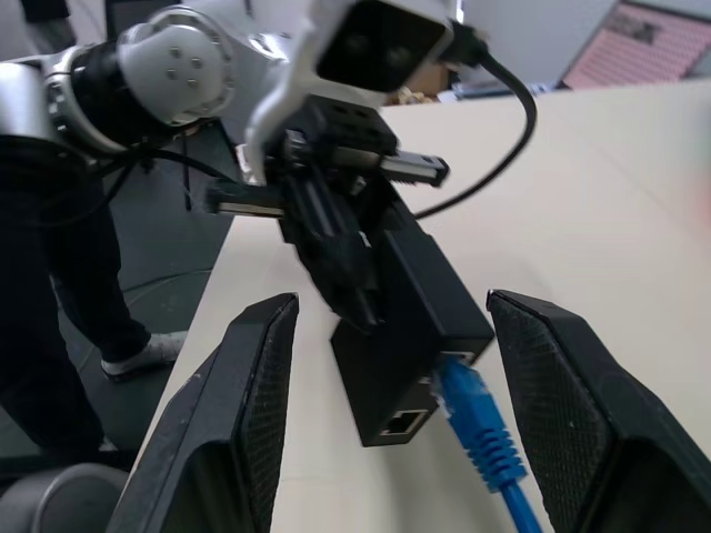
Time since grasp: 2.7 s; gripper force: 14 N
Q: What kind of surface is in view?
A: It is a plain, light-coloured tabletop.
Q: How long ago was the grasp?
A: 2.7 s
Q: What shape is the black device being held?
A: It is a rectangular box shape.
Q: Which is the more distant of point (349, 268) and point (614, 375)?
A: Point (349, 268).
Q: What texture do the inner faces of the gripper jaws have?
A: They have a fine, bumpy, grid-like texture.
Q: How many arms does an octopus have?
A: Eight
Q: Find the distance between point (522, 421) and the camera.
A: ~8.9 cm.
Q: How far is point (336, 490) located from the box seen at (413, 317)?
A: ~12.0 cm.
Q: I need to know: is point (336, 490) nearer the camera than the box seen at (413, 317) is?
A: No.
